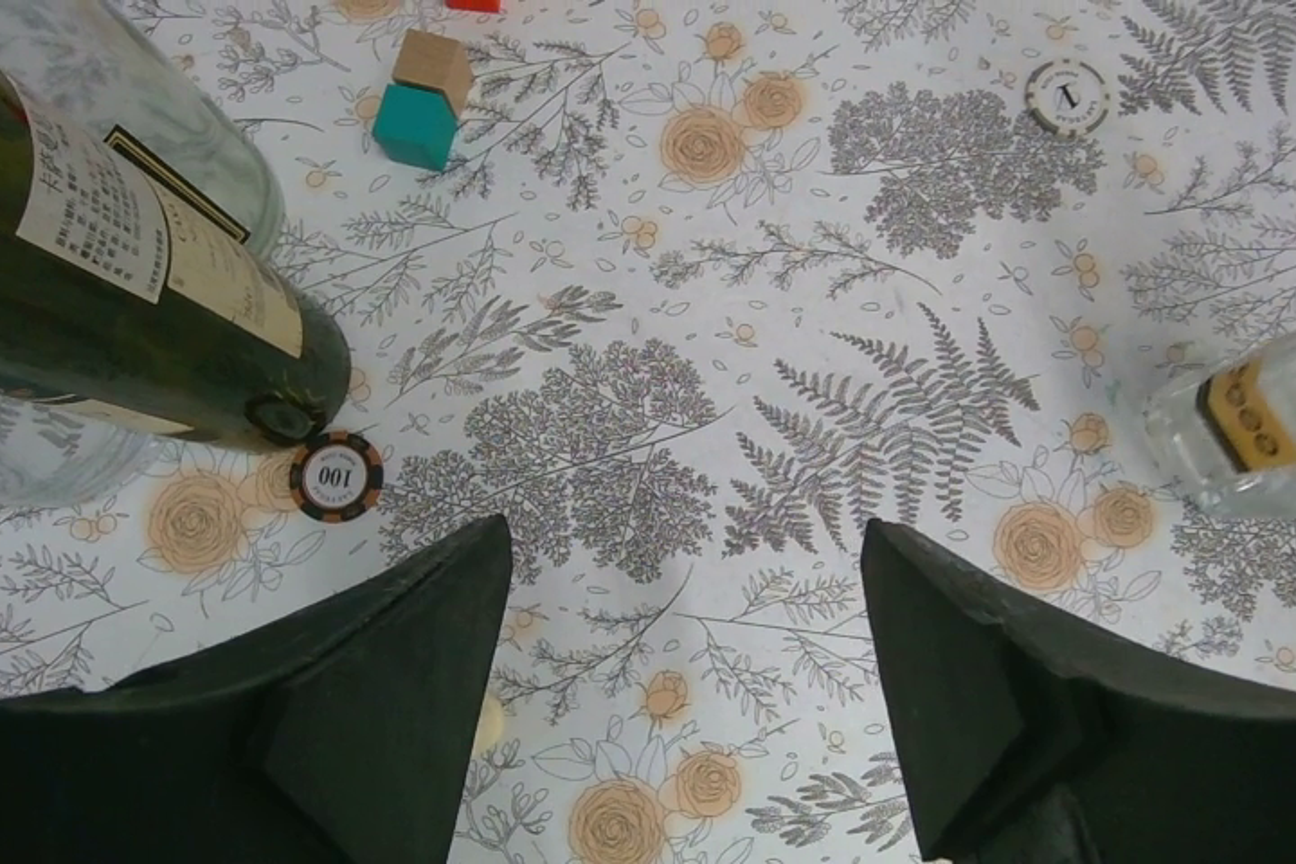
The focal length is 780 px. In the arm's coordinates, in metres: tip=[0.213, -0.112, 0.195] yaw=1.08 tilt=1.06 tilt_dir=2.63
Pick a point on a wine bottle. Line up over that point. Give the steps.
Wine bottle: pixel (110, 314)
Going straight down, the gripper lands at: (672, 564)
Offset right in the image ≈ -0.147 m
Offset up in the image ≈ 0.059 m
Image right, in the arm's axes = (cos(yaw), sin(yaw)) = (cos(1.08), sin(1.08)) = (0.471, 0.882)
Image up, in the arm's axes = (-sin(yaw), cos(yaw)) = (-0.882, 0.471)
Move = offset right · image right + offset up · image up = -0.147 · (0.471, 0.882) + 0.059 · (-0.882, 0.471) = (-0.121, -0.102) m
Goal = tip + move = (0.213, -0.112) + (-0.121, -0.102) = (0.092, -0.214) m
Distance to move = √((-0.121)² + (-0.102)²) = 0.158 m
Lined up before moving (within 0.02 m)? 0.158 ≥ 0.02, so no
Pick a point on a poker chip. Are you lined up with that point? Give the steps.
Poker chip: pixel (339, 463)
Going straight down, the gripper lands at: (672, 564)
Offset right in the image ≈ -0.144 m
Offset up in the image ≈ 0.042 m
Image right, in the arm's axes = (cos(yaw), sin(yaw)) = (cos(1.08), sin(1.08)) = (0.471, 0.882)
Image up, in the arm's axes = (-sin(yaw), cos(yaw)) = (-0.882, 0.471)
Move = offset right · image right + offset up · image up = -0.144 · (0.471, 0.882) + 0.042 · (-0.882, 0.471) = (-0.105, -0.107) m
Goal = tip + move = (0.213, -0.112) + (-0.105, -0.107) = (0.108, -0.219) m
Distance to move = √((-0.105)² + (-0.107)²) = 0.150 m
Lined up (within 0.02 m)? 0.150 ≥ 0.02, so no
